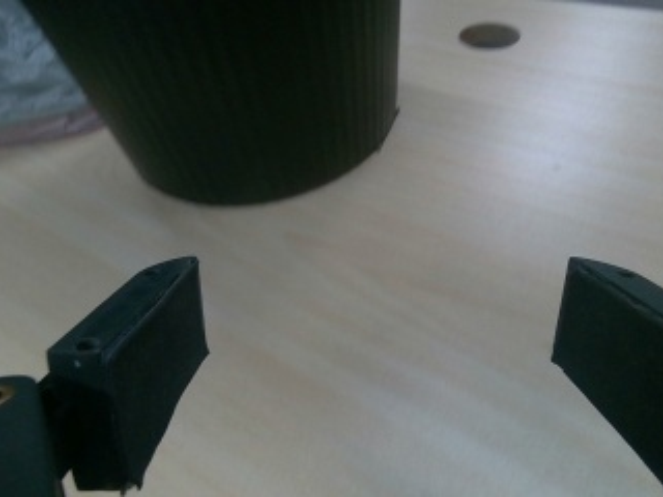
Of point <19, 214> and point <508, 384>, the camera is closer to point <508, 384>.
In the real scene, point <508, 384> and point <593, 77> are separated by 252 mm, point to point.
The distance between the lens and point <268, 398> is 196 mm.
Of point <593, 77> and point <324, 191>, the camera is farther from point <593, 77>.
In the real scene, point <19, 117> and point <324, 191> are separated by 253 mm, point to point.
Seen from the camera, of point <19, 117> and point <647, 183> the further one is point <19, 117>.
